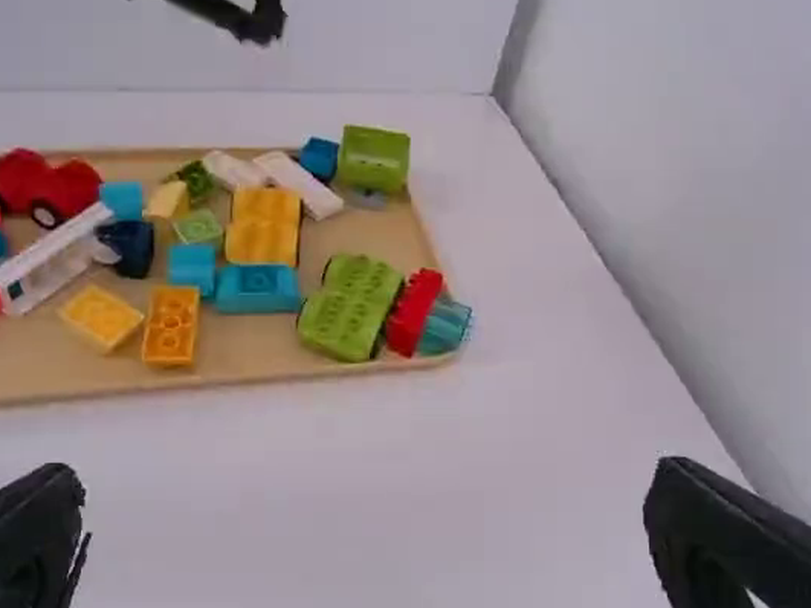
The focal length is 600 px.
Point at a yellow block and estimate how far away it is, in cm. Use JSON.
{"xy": [95, 313], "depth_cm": 40.6}
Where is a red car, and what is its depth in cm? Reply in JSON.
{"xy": [17, 182], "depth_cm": 48.0}
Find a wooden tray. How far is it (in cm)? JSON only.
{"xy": [6, 359], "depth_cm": 39.7}
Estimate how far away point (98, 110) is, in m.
0.63
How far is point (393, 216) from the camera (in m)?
0.56
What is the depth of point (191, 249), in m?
0.45
